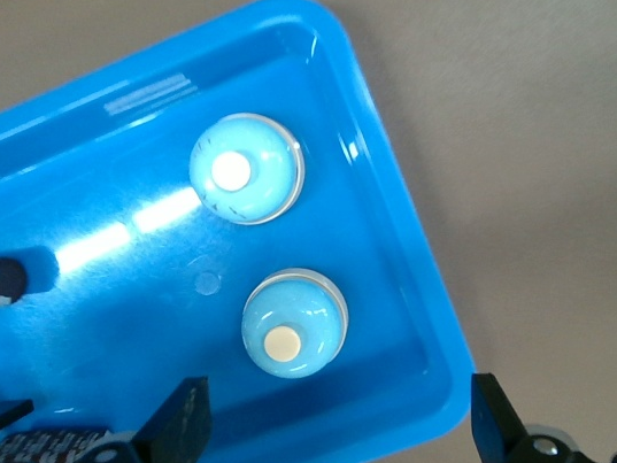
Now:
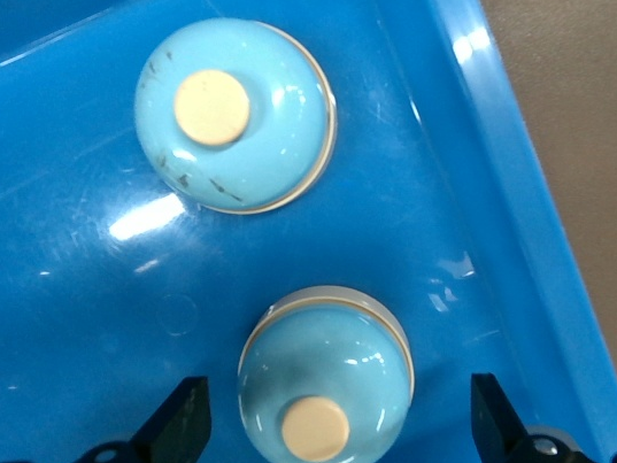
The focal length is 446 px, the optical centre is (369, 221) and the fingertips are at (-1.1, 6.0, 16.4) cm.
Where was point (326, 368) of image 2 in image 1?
[292, 312]
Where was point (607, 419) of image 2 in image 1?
[455, 356]
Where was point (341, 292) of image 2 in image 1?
[304, 271]
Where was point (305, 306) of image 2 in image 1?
[282, 278]
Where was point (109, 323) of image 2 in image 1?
[168, 287]
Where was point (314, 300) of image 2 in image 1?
[288, 275]
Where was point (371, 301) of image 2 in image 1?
[322, 277]
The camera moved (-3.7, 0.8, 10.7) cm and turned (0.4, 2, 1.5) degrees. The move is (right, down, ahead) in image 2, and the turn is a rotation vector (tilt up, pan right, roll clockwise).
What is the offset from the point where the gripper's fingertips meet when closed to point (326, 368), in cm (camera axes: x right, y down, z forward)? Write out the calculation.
Match in image 1: (292, 312)
Lens distortion: small
Without the rotation = (292, 312) rotated by (-0.4, -2, -1.5) degrees = (278, 318)
Parallax in y = 318 − 368 = -50 px
Pixels from centre = 318 − 221 = 97 px
Depth = (focal length × move down − pixels from centre × move ahead) ÷ parallax = (446 × 0.8 − 97 × 10.7) ÷ (-50) = (356.8 − 1037.9) ÷ (-50) = -681.1 ÷ (-50) = 13.6 cm
Right of the camera = (x − centre x) × depth ÷ focal length = (326 − 369) × 13.6 ÷ 446 = -1.3 cm
Down from the camera = (y − centre y) × depth ÷ focal length = (368 − 221) × 13.6 ÷ 446 = 4.5 cm
Offset = (right, down, depth) − fingertips = (-1.3, 4.5, 13.6) − (-1.1, 6.0, 16.4) = (-0.2, -1.5, -2.8) cm
Between the fingers? maybe
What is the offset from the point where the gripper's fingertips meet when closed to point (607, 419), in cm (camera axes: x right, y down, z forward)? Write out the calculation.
Match in image 1: (455, 356)
Lens distortion: small
Without the rotation = (455, 356) rotated by (-0.4, -2, -1.5) degrees = (443, 356)
Parallax in x = 443 − 607 = -164 px
Pixels from centre = 443 − 369 = 74 px
Depth = (focal length × move right − pixels from centre × move ahead) ÷ parallax = (446 × (-3.7) − 74 × 10.7) ÷ (-164) = (-1650.2 − 791.8) ÷ (-164) = -2442 ÷ (-164) = 14.9 cm
Right of the camera = (x − centre x) × depth ÷ focal length = (607 − 369) × 14.9 ÷ 446 = 8.0 cm
Down from the camera = (y − centre y) × depth ÷ focal length = (419 − 221) × 14.9 ÷ 446 = 6.6 cm
Offset = (right, down, depth) − fingertips = (8.0, 6.6, 14.9) − (-1.1, 6.0, 16.4) = (9.1, 0.6, -1.5) cm
Between the fingers? no
